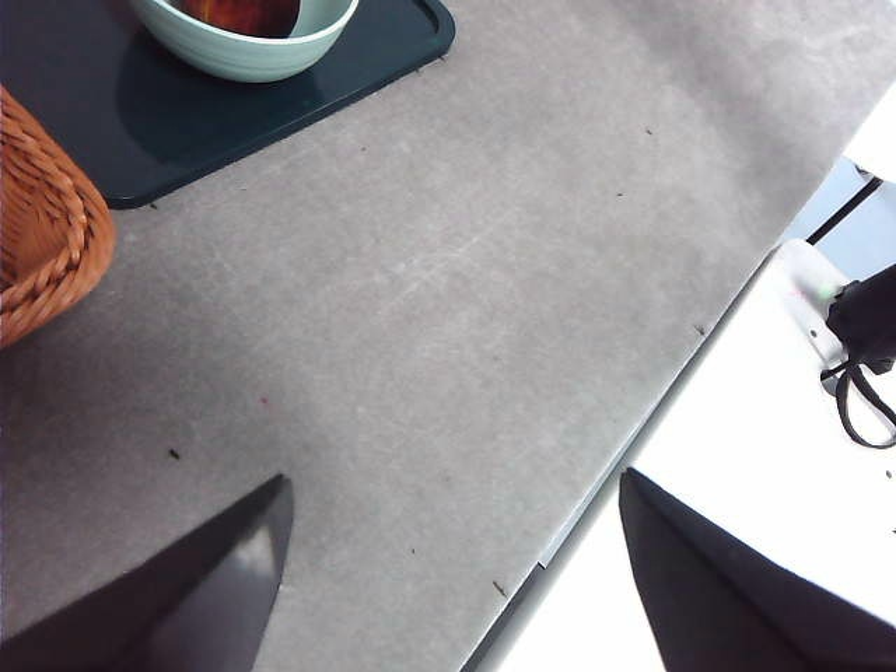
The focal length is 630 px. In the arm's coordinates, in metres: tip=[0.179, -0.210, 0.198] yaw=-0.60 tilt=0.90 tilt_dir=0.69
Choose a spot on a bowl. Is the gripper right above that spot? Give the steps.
Bowl: at (226, 55)
Where the gripper would land: (322, 595)
Gap right in the image ≈ -0.078 m
Gap up in the image ≈ 0.235 m
Image right, in the arm's axes = (cos(yaw), sin(yaw)) = (cos(-0.60), sin(-0.60)) = (0.825, -0.565)
Image up, in the arm's axes = (-sin(yaw), cos(yaw)) = (0.565, 0.825)
Move = gap right · image right + gap up · image up = -0.078 · (0.825, -0.565) + 0.235 · (0.565, 0.825) = (0.068, 0.238) m
Target = tip + move = (0.179, -0.210) + (0.068, 0.238) = (0.247, 0.028) m
Distance to move = √(0.068² + 0.238²) = 0.248 m
Lined up (within 0.02 m)? 0.248 ≥ 0.02, so no
